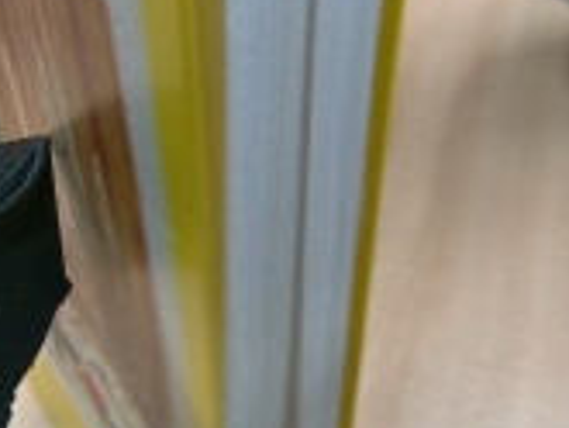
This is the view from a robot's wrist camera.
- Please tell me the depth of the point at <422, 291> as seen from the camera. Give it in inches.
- about 9.2 inches
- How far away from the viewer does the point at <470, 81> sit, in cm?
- about 31.4 centimeters
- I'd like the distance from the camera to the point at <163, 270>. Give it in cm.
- about 8.9 centimeters
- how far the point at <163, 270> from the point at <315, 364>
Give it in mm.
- about 24 millimeters
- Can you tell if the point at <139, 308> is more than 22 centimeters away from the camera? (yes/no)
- no
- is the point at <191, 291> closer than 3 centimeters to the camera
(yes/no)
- no
